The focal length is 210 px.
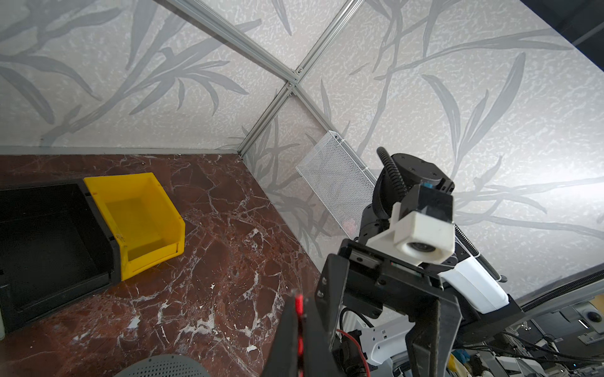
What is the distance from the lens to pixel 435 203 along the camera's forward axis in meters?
0.153

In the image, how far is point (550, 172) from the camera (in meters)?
0.583

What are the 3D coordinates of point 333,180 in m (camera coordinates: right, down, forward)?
(0.129, -0.025, 0.832)

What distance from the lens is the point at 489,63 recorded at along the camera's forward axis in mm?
607

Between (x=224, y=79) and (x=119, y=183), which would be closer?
(x=119, y=183)

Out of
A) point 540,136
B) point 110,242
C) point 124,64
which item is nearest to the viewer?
point 110,242

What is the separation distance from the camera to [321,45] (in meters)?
0.776

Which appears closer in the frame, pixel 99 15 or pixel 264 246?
pixel 99 15

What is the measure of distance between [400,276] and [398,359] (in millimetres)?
443

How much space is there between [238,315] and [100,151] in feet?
1.680

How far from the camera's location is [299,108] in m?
0.864

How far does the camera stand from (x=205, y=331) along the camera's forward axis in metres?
0.440

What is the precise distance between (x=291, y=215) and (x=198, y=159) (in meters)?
0.433

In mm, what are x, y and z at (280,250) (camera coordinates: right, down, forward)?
(-72, 209, 750)

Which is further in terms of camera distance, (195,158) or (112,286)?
(195,158)

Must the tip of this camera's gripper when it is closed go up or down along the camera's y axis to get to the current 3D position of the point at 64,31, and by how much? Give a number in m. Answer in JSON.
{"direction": "up", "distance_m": 0.294}

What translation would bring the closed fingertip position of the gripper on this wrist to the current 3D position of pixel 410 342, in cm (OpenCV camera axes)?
(10.7, 9.0, 11.1)

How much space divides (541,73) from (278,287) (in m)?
0.914

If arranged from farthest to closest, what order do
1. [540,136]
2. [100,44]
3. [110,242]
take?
[540,136] → [100,44] → [110,242]

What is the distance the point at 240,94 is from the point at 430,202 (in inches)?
28.77

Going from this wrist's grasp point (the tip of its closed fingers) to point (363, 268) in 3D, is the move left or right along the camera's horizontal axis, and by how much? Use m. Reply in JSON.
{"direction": "right", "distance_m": 0.067}

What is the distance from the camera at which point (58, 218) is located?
382 mm

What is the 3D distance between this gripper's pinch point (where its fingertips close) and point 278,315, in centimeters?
56.5

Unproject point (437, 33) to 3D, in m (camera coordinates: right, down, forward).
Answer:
(0.418, -0.442, 0.648)

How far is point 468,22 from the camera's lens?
2.012 feet

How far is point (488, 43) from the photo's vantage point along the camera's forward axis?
0.602m

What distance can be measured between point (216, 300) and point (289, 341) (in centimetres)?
50.8
